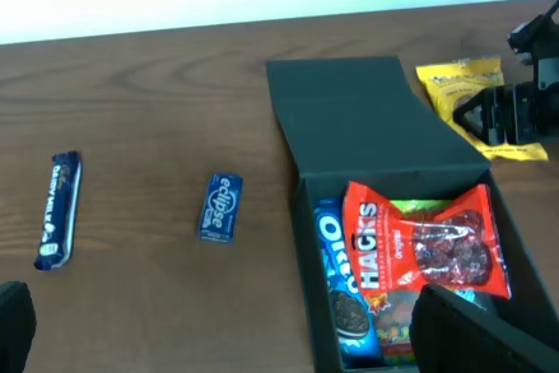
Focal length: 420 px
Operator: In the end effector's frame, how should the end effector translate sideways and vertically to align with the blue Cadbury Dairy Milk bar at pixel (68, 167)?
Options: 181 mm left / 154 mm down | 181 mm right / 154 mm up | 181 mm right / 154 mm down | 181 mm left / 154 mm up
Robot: 181 mm left / 154 mm down
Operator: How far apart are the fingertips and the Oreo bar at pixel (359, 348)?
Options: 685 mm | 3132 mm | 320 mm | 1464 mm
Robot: 320 mm
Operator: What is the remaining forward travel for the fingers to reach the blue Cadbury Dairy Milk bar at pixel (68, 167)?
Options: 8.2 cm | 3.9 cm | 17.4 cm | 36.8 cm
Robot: 36.8 cm
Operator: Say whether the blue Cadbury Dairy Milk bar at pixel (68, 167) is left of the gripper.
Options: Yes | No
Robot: Yes
